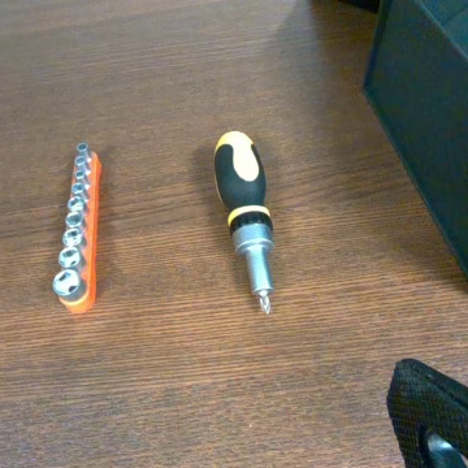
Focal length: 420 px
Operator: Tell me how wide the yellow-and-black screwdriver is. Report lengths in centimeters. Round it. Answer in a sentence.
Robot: The real width of the yellow-and-black screwdriver is roughly 2cm.
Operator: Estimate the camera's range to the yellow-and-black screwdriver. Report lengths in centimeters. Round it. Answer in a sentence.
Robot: From the lens, the yellow-and-black screwdriver is about 25cm away.
